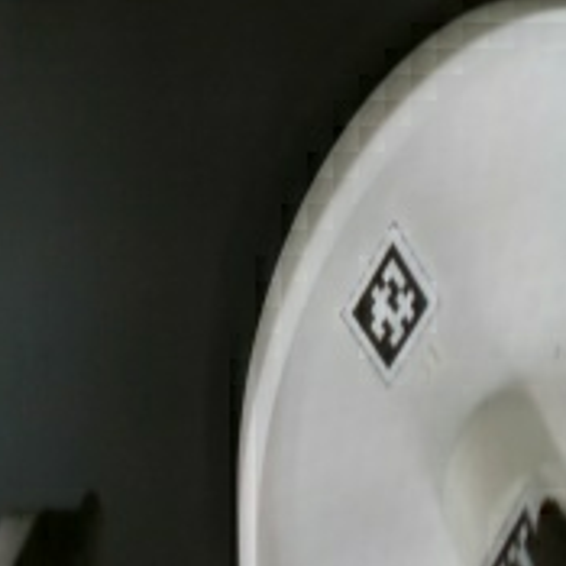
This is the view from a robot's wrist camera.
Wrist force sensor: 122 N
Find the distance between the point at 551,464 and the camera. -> 17 centimetres.
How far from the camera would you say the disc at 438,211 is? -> 17 centimetres.
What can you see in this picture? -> A large white rounded object with a square black-and-white marker on its face and part of another marker near a raised area, against a dark background.
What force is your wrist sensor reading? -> 122 N
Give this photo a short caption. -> White disc with black-and-white markers
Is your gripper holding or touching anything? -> I can't tell from this photo, as no grip on anything is clearly visible.
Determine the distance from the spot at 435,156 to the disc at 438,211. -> 1 centimetre.
